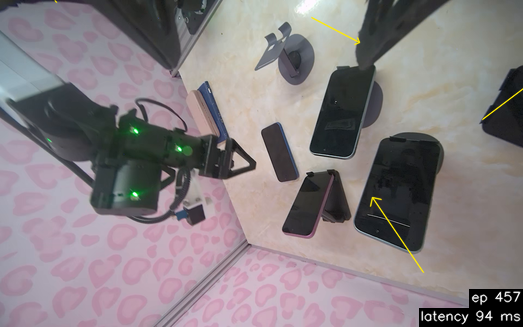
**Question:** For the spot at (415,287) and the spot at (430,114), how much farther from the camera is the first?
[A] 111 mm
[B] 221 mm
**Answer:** A

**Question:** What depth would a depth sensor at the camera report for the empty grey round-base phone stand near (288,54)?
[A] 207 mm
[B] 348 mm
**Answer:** B

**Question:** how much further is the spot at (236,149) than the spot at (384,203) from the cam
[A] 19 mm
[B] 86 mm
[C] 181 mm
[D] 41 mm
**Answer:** B

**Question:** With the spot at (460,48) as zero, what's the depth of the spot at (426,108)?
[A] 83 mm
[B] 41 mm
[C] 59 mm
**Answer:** B

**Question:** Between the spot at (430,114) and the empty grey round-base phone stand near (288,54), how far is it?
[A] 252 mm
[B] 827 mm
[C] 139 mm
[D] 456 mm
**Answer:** A

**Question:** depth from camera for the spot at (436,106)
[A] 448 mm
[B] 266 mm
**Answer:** B

